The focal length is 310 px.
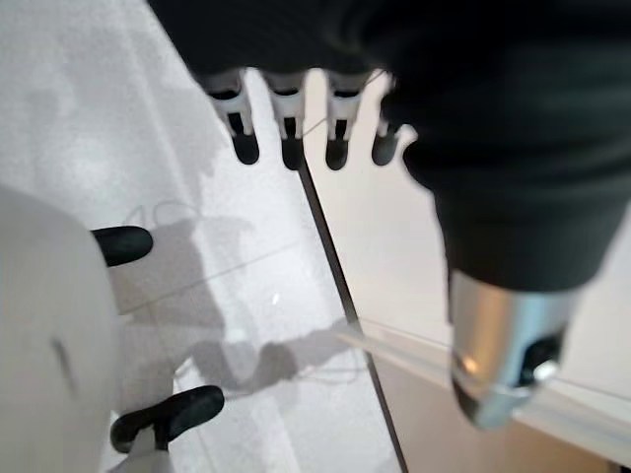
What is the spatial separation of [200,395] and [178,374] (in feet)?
0.206

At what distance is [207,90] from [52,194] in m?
0.610

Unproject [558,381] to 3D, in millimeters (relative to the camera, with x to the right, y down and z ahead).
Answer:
(290, 158, 381)

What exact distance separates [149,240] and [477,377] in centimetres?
62.0

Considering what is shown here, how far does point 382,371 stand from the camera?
30.80 inches

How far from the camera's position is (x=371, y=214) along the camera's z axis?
0.580 metres

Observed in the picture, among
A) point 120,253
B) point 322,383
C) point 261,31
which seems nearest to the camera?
point 261,31

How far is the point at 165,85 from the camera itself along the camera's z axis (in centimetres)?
62.4

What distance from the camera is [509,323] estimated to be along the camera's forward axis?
0.242 feet

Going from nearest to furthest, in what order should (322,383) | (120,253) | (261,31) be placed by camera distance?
(261,31) → (120,253) → (322,383)

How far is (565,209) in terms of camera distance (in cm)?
6.0

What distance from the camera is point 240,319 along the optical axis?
26.57 inches

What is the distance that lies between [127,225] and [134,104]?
233 millimetres

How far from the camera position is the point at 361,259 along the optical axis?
663 millimetres

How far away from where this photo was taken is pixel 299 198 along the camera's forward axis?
75.2cm

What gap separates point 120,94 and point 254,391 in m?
0.658

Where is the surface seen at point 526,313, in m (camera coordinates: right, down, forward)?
(0.047, 0.014, 0.071)

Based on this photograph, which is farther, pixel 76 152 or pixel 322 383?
pixel 322 383

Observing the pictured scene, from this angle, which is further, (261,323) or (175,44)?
(261,323)

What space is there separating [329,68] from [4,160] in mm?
695

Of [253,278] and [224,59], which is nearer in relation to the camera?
[224,59]

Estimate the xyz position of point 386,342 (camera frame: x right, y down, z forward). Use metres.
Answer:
(0.140, 0.192, 0.670)

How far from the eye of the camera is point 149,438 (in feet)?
1.586
